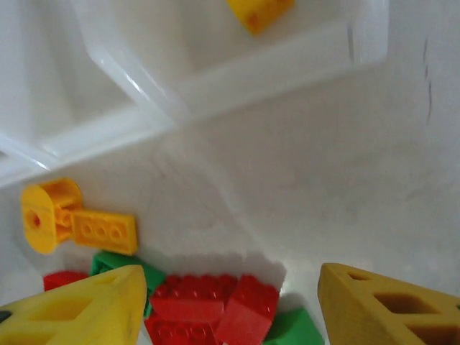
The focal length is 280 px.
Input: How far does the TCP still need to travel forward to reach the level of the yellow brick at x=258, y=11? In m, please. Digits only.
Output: 0.108
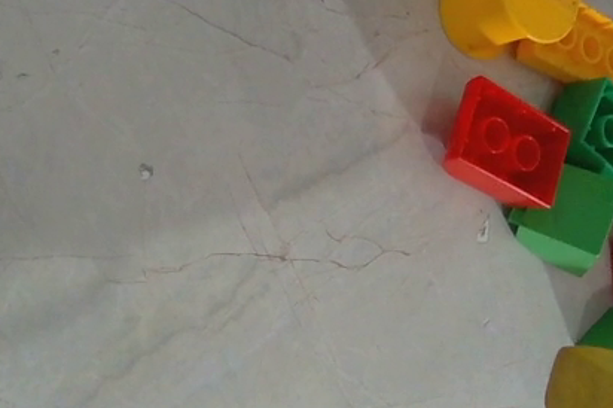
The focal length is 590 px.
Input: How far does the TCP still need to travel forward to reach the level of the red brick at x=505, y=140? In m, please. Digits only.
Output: 0.122
